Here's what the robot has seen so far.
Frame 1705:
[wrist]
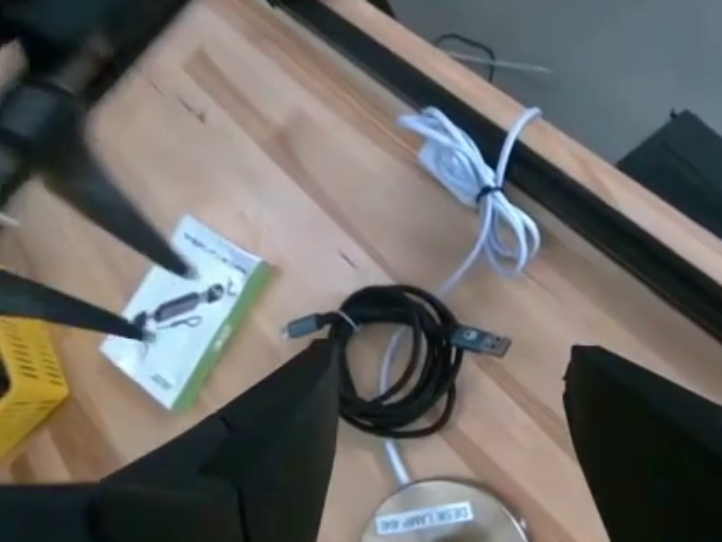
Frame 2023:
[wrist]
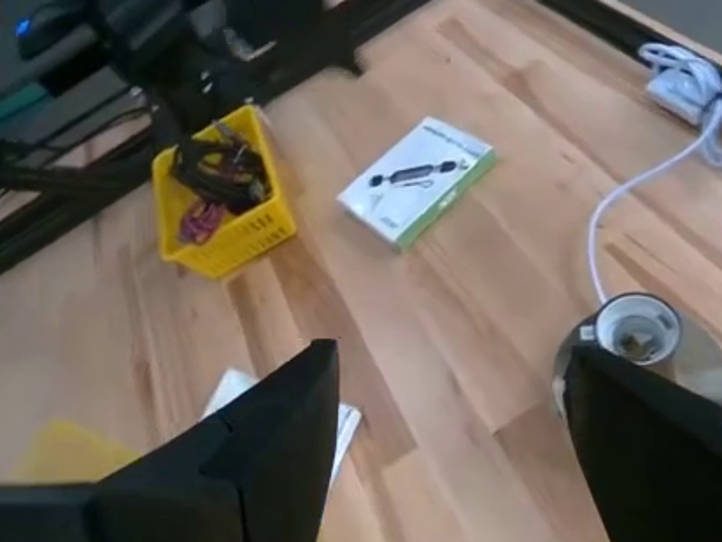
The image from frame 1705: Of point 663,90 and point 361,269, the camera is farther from point 663,90.
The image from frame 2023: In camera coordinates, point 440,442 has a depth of 36.0 cm.
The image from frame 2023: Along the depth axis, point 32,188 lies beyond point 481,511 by 31.8 cm.
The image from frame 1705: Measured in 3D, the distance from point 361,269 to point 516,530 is 18.2 cm.
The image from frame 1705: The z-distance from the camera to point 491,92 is 37.6 cm.
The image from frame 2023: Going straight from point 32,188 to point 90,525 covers 70.5 cm.
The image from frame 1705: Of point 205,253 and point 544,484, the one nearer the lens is point 544,484.
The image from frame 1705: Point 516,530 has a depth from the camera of 28.1 cm.
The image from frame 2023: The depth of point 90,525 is 3.7 cm.
